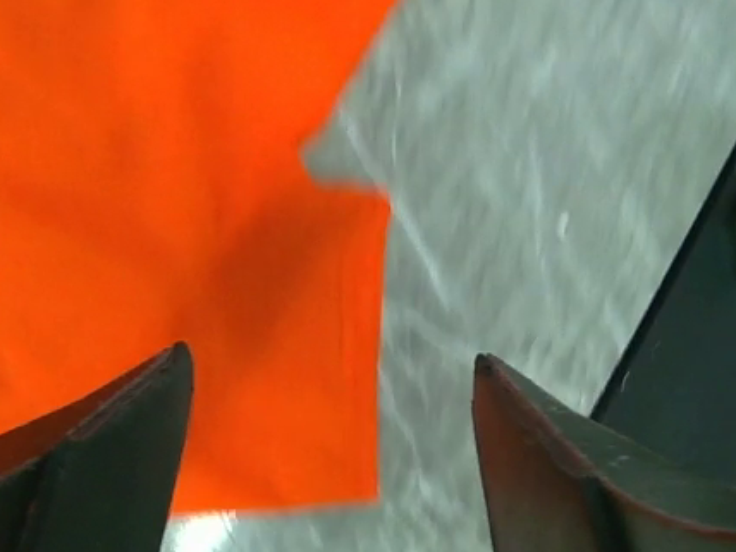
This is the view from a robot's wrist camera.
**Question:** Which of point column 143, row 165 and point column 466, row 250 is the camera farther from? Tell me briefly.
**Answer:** Point column 466, row 250 sits farther back.

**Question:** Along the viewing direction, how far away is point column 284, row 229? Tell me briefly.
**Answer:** Estimated at 31.0 centimeters.

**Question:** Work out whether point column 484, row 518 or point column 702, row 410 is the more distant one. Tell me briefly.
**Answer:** The farther one is point column 702, row 410.

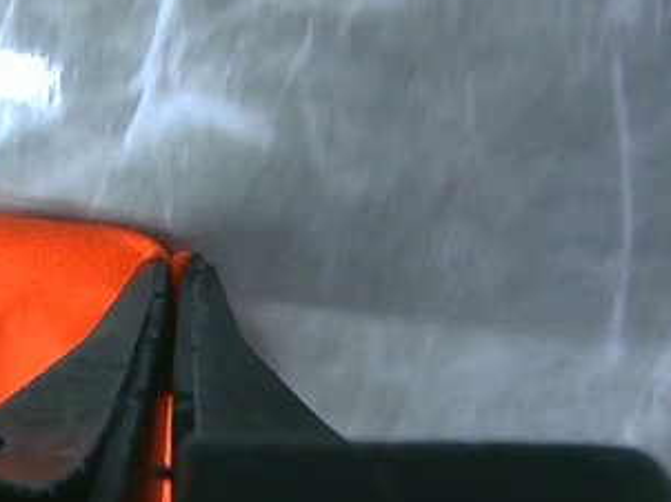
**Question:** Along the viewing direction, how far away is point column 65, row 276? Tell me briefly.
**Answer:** Estimated at 14.8 centimeters.

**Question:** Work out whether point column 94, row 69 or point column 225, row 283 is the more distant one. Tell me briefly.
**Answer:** The farther one is point column 225, row 283.

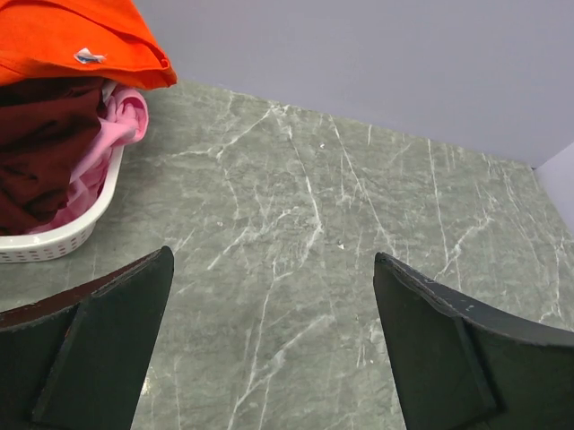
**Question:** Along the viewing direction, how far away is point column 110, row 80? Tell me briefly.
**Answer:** Estimated at 34.9 centimeters.

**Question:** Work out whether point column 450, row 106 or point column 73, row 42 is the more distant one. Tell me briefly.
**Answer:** The farther one is point column 450, row 106.

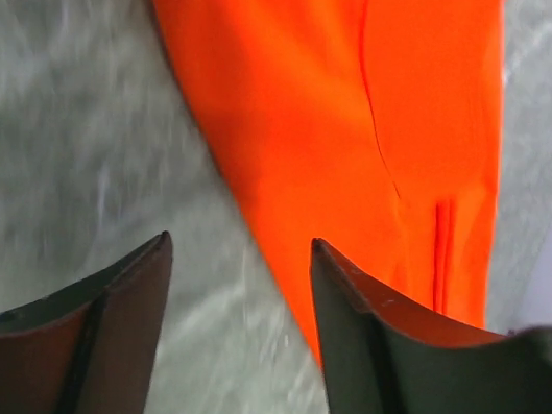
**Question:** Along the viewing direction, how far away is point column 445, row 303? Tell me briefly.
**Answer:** Estimated at 40.7 centimeters.

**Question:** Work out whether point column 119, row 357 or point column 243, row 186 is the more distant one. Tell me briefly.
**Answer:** The farther one is point column 243, row 186.

